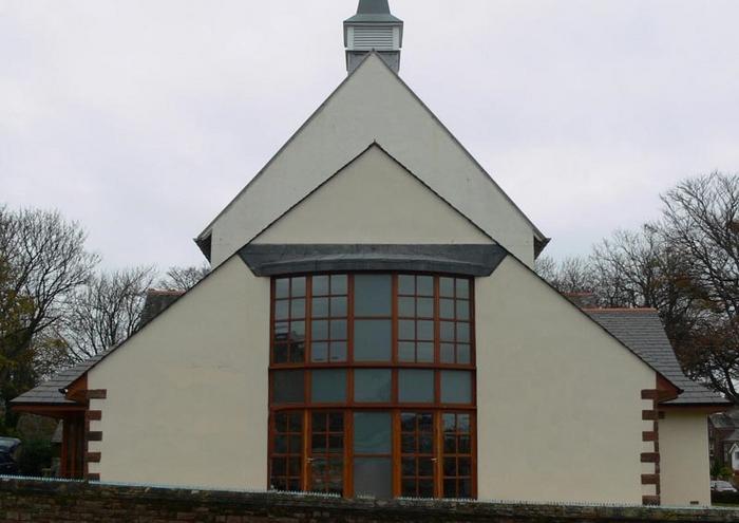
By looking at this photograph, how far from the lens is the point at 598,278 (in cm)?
5691

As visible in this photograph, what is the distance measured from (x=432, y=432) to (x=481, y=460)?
1.03m

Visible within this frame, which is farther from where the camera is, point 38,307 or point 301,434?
point 38,307

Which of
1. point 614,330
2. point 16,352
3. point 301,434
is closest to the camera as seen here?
point 301,434

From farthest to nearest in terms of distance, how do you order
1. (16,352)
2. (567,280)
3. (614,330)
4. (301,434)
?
(567,280) → (16,352) → (614,330) → (301,434)

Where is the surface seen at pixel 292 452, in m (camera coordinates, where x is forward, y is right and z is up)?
(17.38, -1.33, -3.31)

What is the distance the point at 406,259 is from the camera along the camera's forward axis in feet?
58.0

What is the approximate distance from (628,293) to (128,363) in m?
37.4

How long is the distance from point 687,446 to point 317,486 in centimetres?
844

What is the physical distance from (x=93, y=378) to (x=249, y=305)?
311 cm

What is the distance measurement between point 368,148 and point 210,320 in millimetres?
4323

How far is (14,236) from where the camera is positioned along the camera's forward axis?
1810 inches

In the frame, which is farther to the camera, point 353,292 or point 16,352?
point 16,352

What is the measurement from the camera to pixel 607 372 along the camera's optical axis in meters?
17.8

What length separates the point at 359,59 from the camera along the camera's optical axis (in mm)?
27172

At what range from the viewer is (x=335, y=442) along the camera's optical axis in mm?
17219

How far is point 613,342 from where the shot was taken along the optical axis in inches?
705

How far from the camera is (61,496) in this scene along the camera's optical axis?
12477mm

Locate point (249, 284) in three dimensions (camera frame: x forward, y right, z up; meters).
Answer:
(18.22, -2.18, -0.42)

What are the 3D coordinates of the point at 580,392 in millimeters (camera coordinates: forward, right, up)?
(17797, 3742, -2326)

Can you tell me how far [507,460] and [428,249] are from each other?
13.2ft

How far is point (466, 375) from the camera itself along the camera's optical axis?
58.9ft
